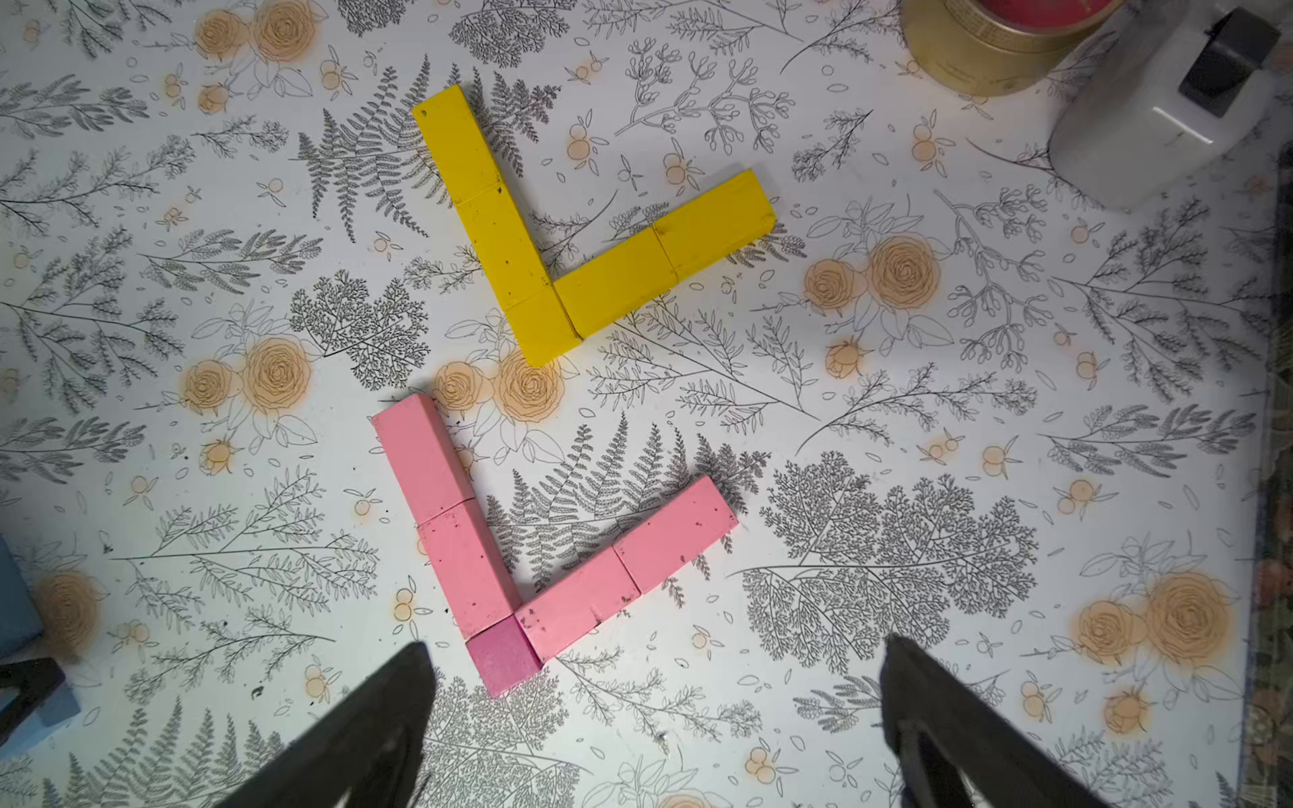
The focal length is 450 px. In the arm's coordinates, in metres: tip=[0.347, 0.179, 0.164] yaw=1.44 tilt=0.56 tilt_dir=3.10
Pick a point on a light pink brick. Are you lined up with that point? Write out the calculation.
Light pink brick: at (698, 517)
Where the gripper would land: (669, 540)
Error right in the picture: about 0.015 m
Error up in the picture: about 0.011 m
Picture right, in the arm's axes = (cos(yaw), sin(yaw)) = (cos(1.44), sin(1.44)) = (0.130, 0.991)
Picture up, in the arm's axes = (-sin(yaw), cos(yaw)) = (-0.991, 0.130)
Move = error right * picture right + error up * picture up = 0.015 * (0.130, 0.991) + 0.011 * (-0.991, 0.130) = (-0.009, 0.016) m
Goal = tip + move = (0.347, 0.179) + (-0.009, 0.016) = (0.338, 0.195) m
Distance to move = sqrt((-0.009)^2 + 0.016^2) = 0.018 m
Lined up (within 0.02 m)? 0.018 < 0.02, so yes
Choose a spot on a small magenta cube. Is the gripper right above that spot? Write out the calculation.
Small magenta cube: at (500, 649)
Where the gripper would land: (669, 540)
Error right in the picture: about -0.088 m
Error up in the picture: about -0.054 m
Picture right, in the arm's axes = (cos(yaw), sin(yaw)) = (cos(1.44), sin(1.44)) = (0.130, 0.991)
Picture up, in the arm's axes = (-sin(yaw), cos(yaw)) = (-0.991, 0.130)
Move = error right * picture right + error up * picture up = -0.088 * (0.130, 0.991) + (-0.054) * (-0.991, 0.130) = (0.042, -0.094) m
Goal = tip + move = (0.347, 0.179) + (0.042, -0.094) = (0.389, 0.085) m
Distance to move = sqrt(0.042^2 + (-0.094)^2) = 0.103 m
Lined up (within 0.02 m)? 0.103 >= 0.02, so no
